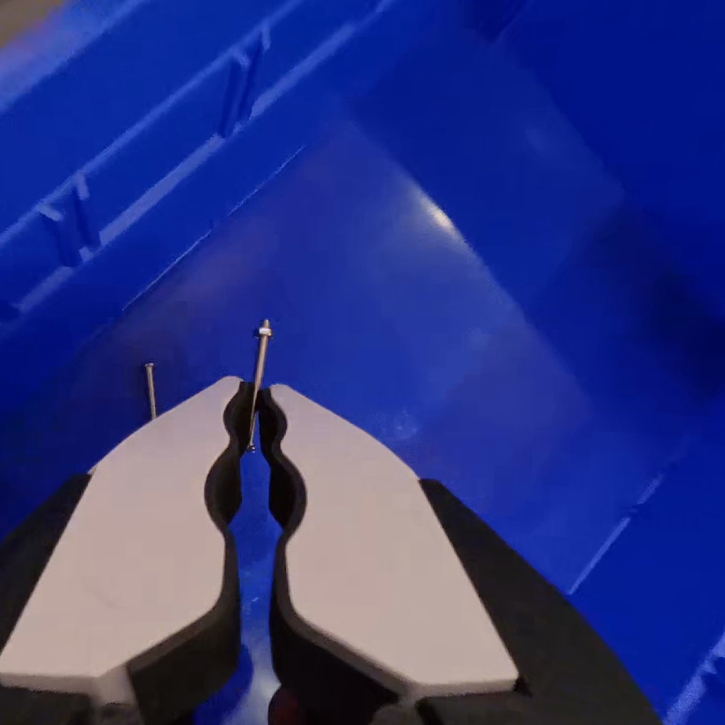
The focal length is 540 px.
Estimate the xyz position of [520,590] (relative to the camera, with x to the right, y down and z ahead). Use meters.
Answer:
(0.021, 0.033, 0.079)

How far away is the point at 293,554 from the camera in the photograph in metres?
0.078

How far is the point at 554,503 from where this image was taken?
214mm

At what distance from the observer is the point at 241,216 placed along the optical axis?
0.593 ft

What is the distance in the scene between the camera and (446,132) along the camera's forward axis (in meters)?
0.217

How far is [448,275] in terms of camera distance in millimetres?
209

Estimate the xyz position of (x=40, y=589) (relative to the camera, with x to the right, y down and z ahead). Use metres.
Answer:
(-0.044, 0.031, 0.065)

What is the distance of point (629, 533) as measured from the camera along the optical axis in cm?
22.1

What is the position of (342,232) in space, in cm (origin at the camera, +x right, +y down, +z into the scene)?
(-1.0, -4.3, 19.5)

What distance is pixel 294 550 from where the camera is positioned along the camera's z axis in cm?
7.9

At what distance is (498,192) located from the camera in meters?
0.222

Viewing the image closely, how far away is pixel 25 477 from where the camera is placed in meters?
0.141
